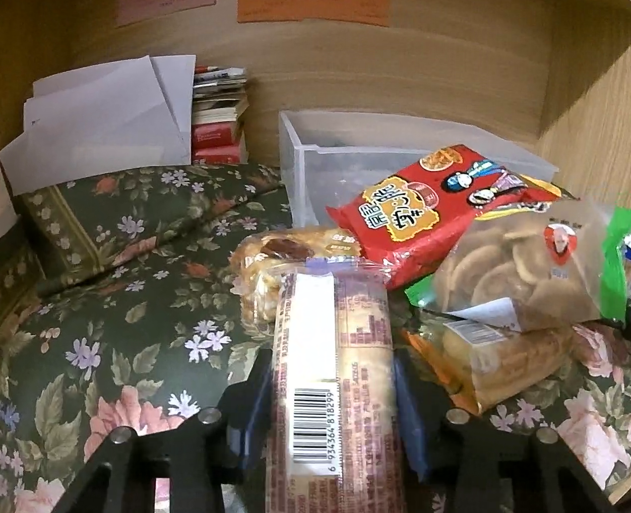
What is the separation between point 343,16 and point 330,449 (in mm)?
461

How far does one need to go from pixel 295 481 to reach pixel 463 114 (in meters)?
0.52

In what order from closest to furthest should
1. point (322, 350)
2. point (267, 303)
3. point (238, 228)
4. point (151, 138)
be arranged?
point (322, 350)
point (267, 303)
point (238, 228)
point (151, 138)

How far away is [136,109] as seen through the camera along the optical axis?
0.25 metres

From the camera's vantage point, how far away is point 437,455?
6.0 centimetres

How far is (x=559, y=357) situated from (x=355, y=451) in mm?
110

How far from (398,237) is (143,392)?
0.14 metres

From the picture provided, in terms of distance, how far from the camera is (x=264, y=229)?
253 mm

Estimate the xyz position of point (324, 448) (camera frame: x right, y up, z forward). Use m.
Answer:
(0.002, -0.057, 0.080)

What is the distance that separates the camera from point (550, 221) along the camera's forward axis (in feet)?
0.29

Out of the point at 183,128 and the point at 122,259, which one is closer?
the point at 122,259

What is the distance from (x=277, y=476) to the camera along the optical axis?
2.91 inches

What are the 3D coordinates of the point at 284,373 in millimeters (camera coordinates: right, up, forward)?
(-11, -38, 97)

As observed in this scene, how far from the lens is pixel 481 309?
4.86 inches

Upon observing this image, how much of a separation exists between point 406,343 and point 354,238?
0.06 meters

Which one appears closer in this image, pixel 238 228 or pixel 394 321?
pixel 394 321

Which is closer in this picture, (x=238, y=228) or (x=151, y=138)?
(x=238, y=228)

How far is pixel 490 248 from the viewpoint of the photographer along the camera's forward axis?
111 mm

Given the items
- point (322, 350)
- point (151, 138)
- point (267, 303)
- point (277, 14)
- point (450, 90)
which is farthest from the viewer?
point (450, 90)

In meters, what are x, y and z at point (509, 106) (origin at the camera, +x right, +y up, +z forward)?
(0.328, 0.269, 0.414)

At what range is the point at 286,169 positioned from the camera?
0.30 meters

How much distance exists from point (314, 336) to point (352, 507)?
5.8 centimetres

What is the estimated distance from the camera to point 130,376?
0.12 meters
